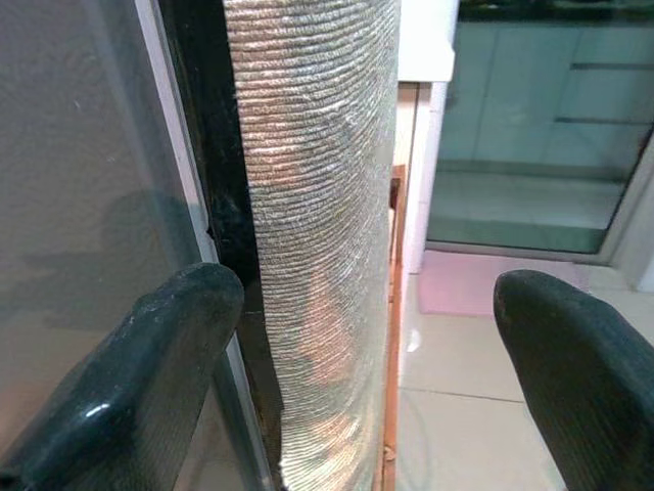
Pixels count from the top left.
between the spot at pixel (315, 94) and the spot at pixel (530, 257) which is further from camera
a. the spot at pixel (315, 94) b. the spot at pixel (530, 257)
Answer: b. the spot at pixel (530, 257)
between the spot at pixel (352, 220) and the spot at pixel (321, 361) which is further from camera
a. the spot at pixel (321, 361) b. the spot at pixel (352, 220)
Answer: a. the spot at pixel (321, 361)
between the spot at pixel (363, 38) and the spot at pixel (261, 308) which is further from camera
a. the spot at pixel (363, 38) b. the spot at pixel (261, 308)
Answer: b. the spot at pixel (261, 308)
How far back from the lens is the spot at pixel (80, 204)?
a. 0.051 metres b. 0.024 metres c. 0.011 metres d. 0.110 metres
Answer: d. 0.110 metres
Distance, the spot at pixel (363, 38) to the spot at pixel (80, 204)?
a. 0.084 metres b. 0.241 metres c. 0.142 metres d. 0.050 metres
Answer: a. 0.084 metres
